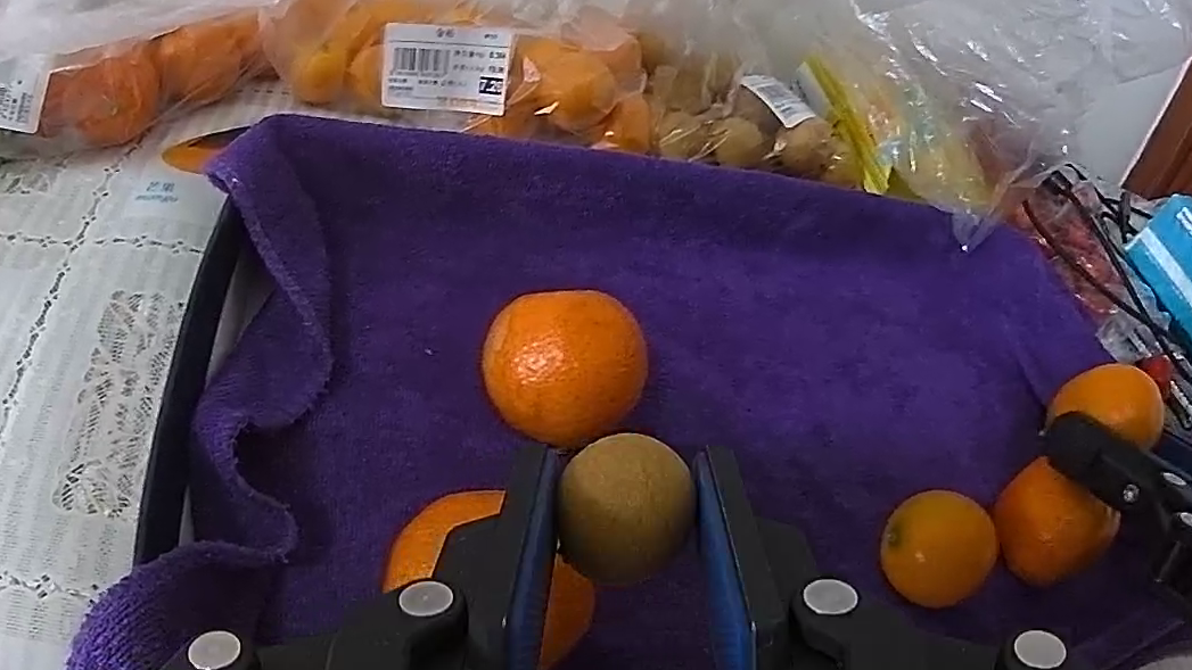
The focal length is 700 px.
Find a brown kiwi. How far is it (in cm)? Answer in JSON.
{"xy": [625, 511], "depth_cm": 10.6}
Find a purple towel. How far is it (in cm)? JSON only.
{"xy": [807, 283], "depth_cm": 28.1}
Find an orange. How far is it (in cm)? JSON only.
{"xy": [565, 369], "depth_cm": 16.7}
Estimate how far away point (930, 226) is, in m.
0.294
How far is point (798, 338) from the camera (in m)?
0.253
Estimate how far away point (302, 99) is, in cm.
27.7
